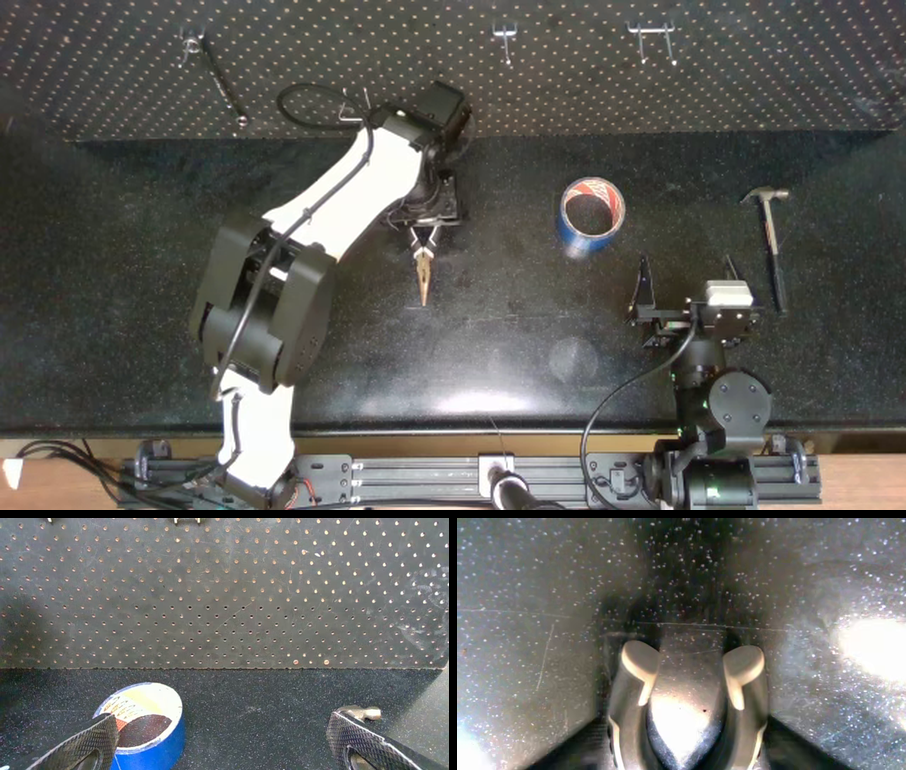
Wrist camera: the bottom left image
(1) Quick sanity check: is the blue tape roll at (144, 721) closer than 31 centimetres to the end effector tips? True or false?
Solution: True
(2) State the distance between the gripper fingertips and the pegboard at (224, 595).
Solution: About 25 centimetres straight-line.
